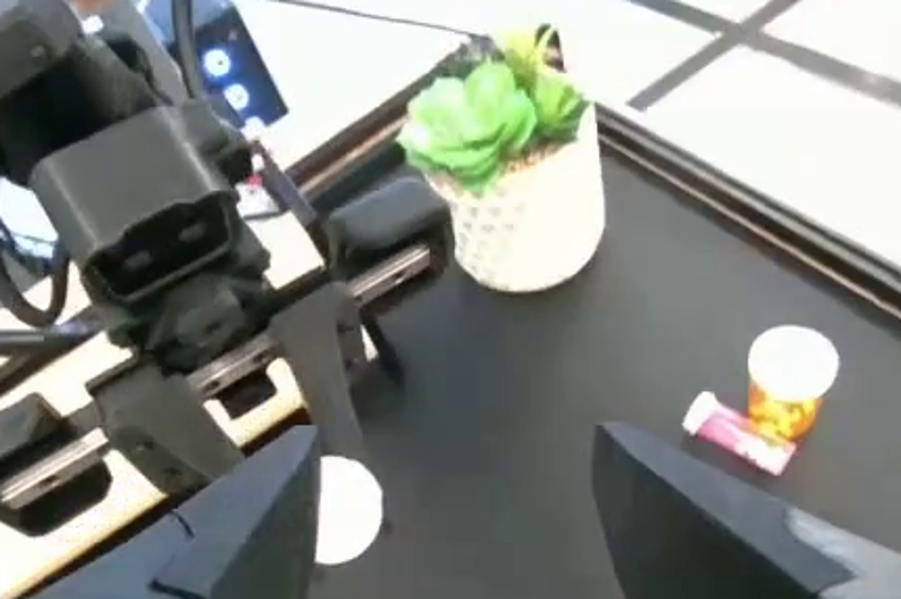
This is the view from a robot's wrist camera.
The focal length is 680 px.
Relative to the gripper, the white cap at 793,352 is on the right.
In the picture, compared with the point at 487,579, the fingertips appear higher.
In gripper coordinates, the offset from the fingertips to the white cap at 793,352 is 21.3 cm right, 8.6 cm down and 27.4 cm forward.
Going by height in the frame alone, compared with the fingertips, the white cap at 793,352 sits higher.
